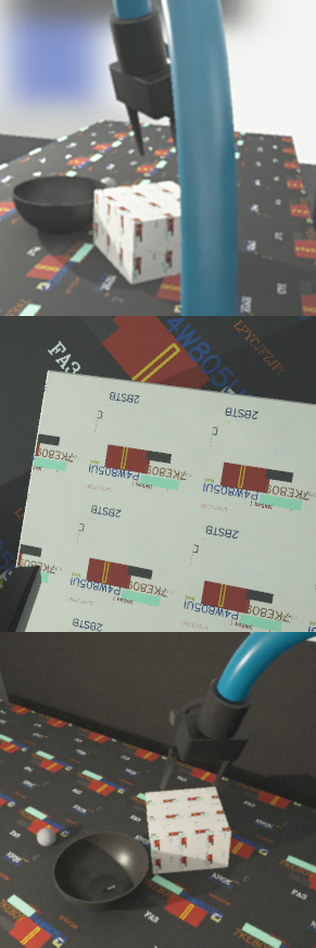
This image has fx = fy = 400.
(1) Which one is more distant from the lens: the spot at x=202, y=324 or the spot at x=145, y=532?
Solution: spot at x=202, y=324
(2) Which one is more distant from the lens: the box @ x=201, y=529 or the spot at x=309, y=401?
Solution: spot at x=309, y=401
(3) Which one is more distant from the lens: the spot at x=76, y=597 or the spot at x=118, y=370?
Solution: spot at x=118, y=370
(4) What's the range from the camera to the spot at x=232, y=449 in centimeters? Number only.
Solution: 17.6
